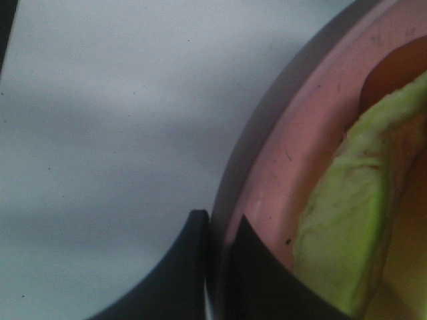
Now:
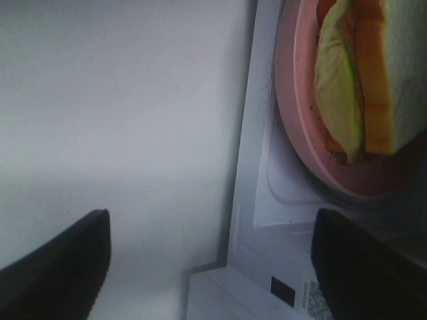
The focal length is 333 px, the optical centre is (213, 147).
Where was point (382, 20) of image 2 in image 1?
out of view
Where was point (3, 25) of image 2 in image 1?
out of view
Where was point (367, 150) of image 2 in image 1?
out of view
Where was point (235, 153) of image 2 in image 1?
out of view
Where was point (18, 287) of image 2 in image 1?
on the gripper
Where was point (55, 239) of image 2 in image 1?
on the gripper
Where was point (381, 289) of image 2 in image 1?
on the gripper
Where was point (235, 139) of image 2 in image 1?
out of view
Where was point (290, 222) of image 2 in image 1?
out of view
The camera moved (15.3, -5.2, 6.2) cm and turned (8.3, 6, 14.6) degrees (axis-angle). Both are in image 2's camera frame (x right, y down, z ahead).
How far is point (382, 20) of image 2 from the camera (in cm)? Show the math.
Same point in image 1: out of view, so can't triangulate
Estimated depth ~ 23.6 cm
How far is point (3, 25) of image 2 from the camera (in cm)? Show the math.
Same point in image 1: out of view, so can't triangulate
Estimated depth ~ 19.9 cm
